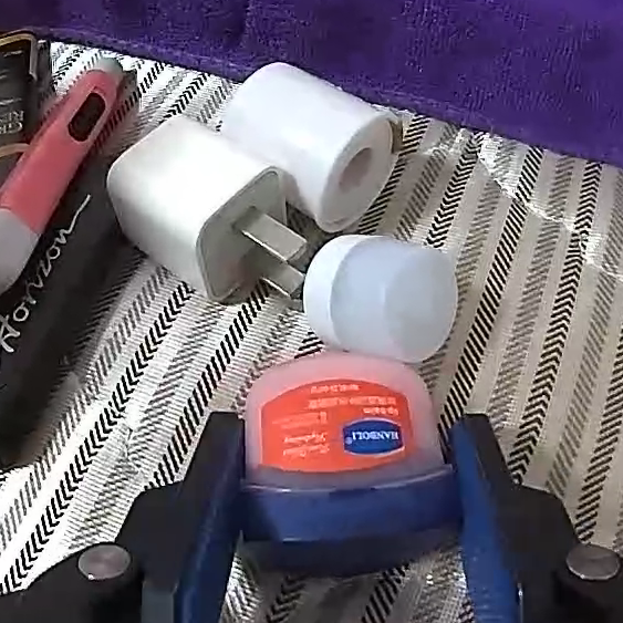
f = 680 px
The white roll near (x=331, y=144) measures 0.022 metres across.
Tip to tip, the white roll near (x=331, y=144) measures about 0.039 metres.
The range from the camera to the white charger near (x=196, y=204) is 0.129 metres.
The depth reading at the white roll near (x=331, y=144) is 0.137 metres.
